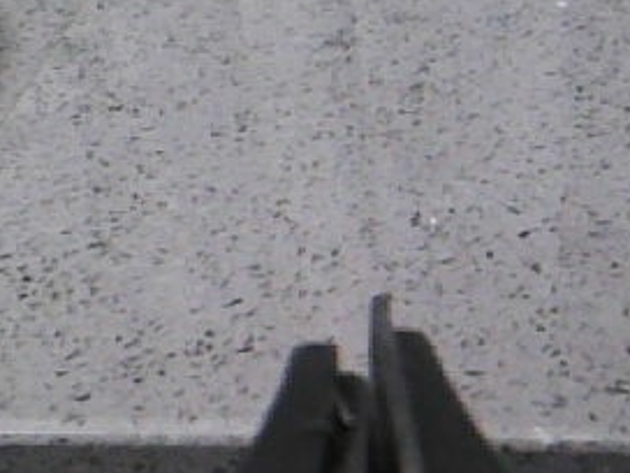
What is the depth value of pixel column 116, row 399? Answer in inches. 8.5
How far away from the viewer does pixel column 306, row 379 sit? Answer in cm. 10.5
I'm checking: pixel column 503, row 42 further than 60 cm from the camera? No.
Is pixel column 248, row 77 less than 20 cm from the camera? No.
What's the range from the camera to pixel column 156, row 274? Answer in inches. 9.6
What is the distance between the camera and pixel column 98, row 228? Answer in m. 0.259
